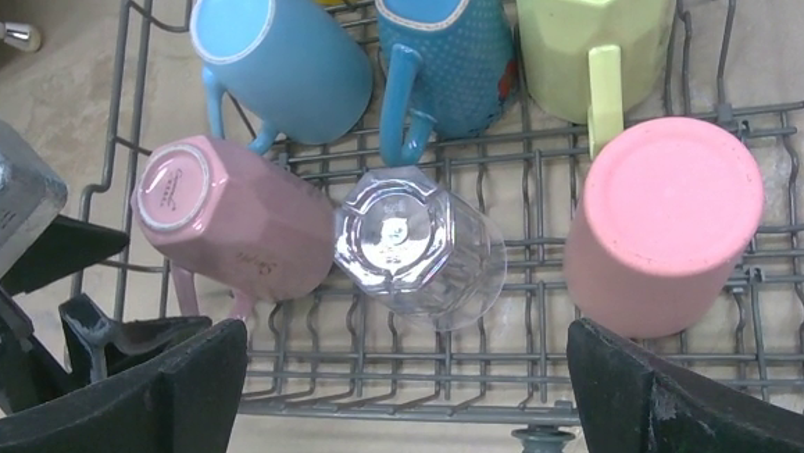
Is the gripper pointing at the salmon tumbler at column 665, row 218 tightly enough, meaning within 4.2 centimeters? Reply YES or NO.
=> NO
Does the pink mug at column 214, row 218 lie left or right of the jaws? Use a full sentence.
=> Relative to the end effector, the pink mug at column 214, row 218 falls on the left.
After a 2.4 centimeters push forward along its pointing axis, is the end effector still shy of the salmon tumbler at column 665, row 218? Reply YES or NO.
=> YES
Looking down the gripper's axis, how far ahead of the tips is the pink mug at column 214, row 218? Use a full sentence.
=> Projected onto the approach axis, the distance from the fingertips to the pink mug at column 214, row 218 comes to 11.1 centimeters.
